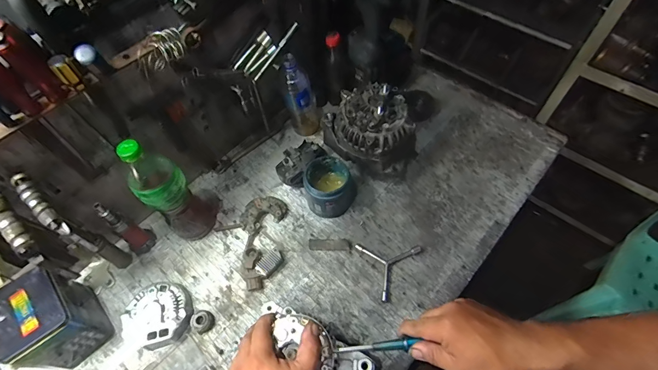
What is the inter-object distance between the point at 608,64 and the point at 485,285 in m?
1.122

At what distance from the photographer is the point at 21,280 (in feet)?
1.849

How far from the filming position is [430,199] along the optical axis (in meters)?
0.743

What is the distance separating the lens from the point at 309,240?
27.66 inches

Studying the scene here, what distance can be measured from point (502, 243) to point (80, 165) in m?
1.740

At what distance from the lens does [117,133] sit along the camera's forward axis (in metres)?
0.571

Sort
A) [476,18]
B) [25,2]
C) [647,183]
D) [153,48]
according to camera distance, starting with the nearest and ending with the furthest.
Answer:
[25,2] → [153,48] → [647,183] → [476,18]

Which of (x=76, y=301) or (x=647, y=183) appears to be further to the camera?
(x=647, y=183)

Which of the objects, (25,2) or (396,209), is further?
(396,209)

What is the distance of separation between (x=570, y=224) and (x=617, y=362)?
1434 millimetres

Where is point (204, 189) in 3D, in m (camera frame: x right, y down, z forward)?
(-0.280, 0.009, 0.778)

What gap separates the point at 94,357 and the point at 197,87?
1.676 feet

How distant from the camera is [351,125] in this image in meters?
0.655

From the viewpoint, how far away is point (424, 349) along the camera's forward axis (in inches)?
17.12

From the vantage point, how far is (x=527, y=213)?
5.415 feet

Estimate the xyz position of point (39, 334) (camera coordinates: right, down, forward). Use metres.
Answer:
(-0.424, 0.218, 0.507)

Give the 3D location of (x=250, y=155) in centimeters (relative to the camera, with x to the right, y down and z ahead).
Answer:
(-18.7, -7.0, 82.5)

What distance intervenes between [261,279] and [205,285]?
0.368 ft

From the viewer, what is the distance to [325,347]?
462mm

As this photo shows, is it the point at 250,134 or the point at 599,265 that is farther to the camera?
the point at 599,265

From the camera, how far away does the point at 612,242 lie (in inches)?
58.68

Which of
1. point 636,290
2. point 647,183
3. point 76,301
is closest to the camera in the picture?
point 76,301

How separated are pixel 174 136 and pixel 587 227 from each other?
1695 mm
